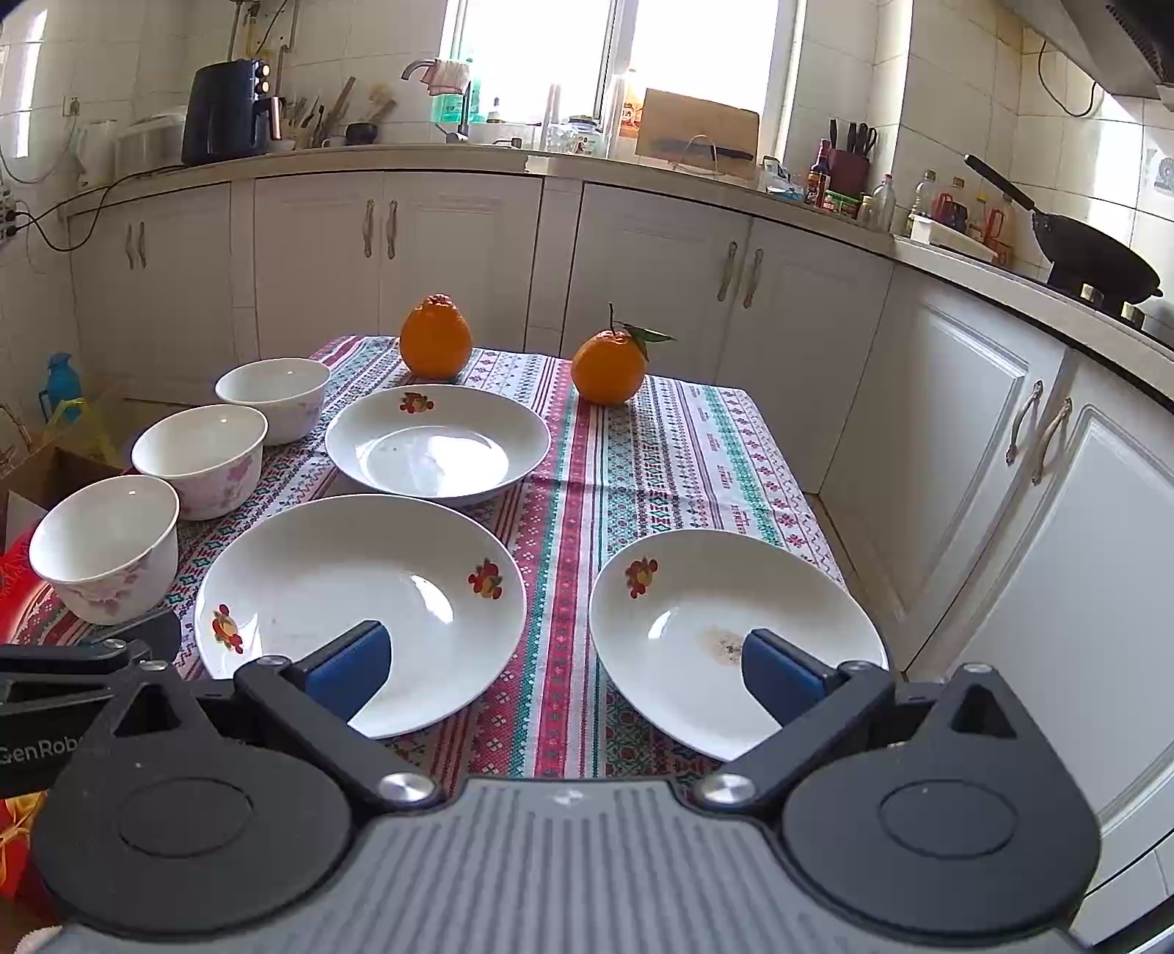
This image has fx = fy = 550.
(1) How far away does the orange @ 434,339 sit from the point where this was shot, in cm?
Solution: About 55.9 cm.
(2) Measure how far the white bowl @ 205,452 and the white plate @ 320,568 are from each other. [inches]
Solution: About 6.7 in.
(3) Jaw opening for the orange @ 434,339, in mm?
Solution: About 80 mm.
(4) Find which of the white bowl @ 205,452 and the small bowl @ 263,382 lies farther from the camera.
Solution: The small bowl.
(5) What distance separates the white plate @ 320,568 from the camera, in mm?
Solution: About 314 mm.
